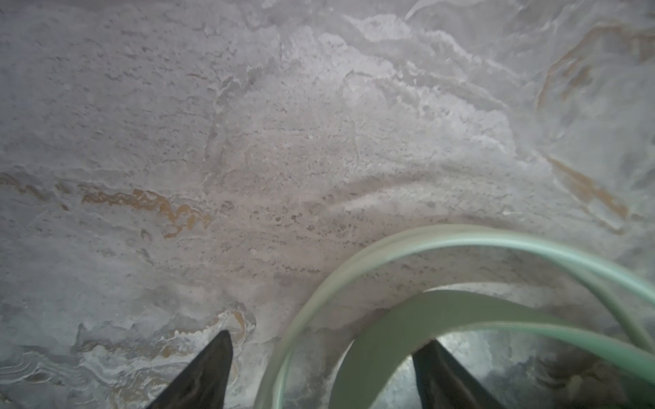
distance from camera to the spot at pixel 511,383? 4.8 in.
Does the spot at pixel 512,215 sit beyond the 3 in mark from the camera? Yes.
Depth of the spot at pixel 175,79 from the viewer? 4.6 in.
What depth would a depth sensor at the camera report for the spot at pixel 71,268? 5.0 in.
What's the z-distance of the spot at pixel 63,333 from the camera? 5.2 in.
